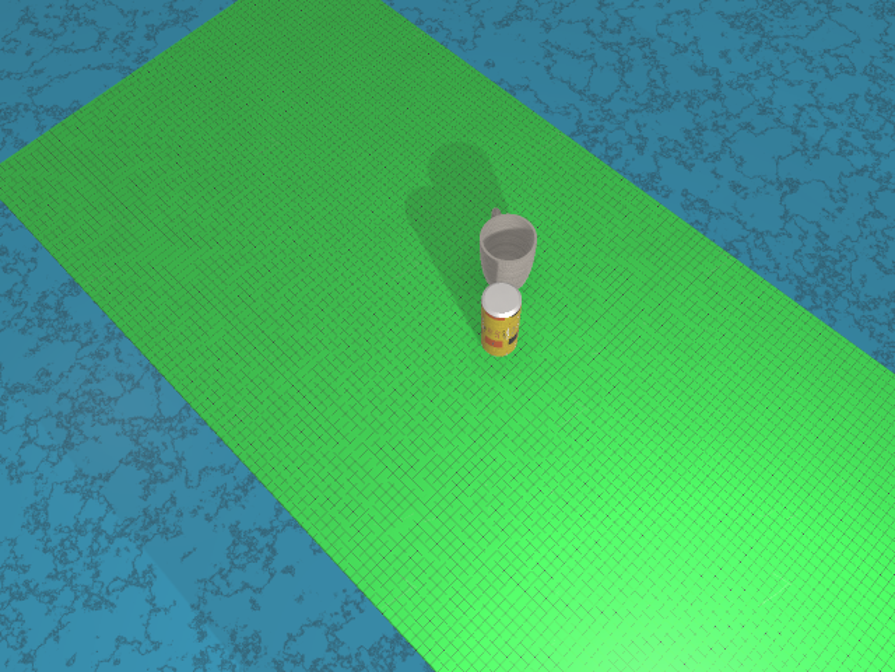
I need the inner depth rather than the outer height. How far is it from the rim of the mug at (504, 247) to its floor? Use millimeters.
98

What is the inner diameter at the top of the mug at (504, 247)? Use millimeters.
73

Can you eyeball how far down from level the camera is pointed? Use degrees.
65

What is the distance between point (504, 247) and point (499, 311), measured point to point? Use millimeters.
200

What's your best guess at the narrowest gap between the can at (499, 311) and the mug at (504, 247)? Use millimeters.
47

